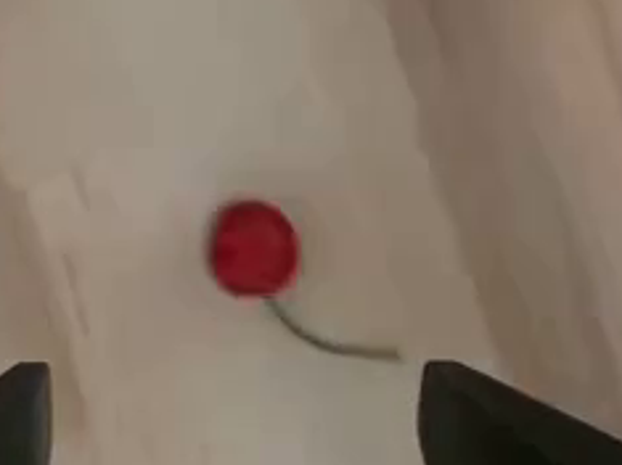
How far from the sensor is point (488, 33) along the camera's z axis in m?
0.24

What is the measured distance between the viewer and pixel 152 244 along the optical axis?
23.9 cm

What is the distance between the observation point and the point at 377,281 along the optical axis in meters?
0.24

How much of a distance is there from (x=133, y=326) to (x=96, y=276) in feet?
0.06

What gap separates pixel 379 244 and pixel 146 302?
0.219ft

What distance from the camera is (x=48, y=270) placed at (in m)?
0.24

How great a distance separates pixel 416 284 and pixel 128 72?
99 millimetres

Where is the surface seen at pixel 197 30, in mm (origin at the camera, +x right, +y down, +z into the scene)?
(-32, -57, 238)

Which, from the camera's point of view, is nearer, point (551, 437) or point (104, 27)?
point (551, 437)

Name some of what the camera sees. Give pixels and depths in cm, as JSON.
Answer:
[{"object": "cherry", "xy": [250, 249], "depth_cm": 22.4}]

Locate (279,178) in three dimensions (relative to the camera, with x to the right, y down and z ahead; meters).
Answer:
(-0.010, -0.015, 0.239)

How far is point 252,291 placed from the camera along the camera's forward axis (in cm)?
23.0

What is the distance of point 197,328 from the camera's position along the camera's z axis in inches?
9.44

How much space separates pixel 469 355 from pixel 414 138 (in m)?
0.06

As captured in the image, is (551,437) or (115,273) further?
(115,273)

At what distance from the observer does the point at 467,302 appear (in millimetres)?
239

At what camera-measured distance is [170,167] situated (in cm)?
23.9
